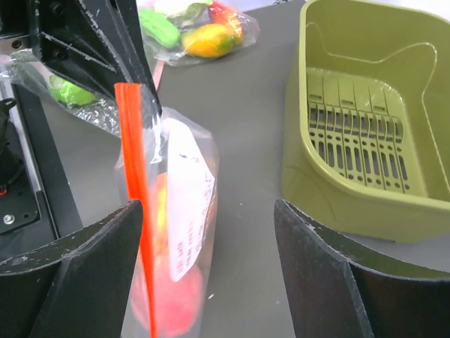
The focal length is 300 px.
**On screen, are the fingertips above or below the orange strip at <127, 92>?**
Below.

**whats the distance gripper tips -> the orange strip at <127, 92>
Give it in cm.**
Around 7.3 cm.

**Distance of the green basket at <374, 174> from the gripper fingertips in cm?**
Around 43.7 cm.

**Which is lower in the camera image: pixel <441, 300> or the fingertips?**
Pixel <441, 300>.

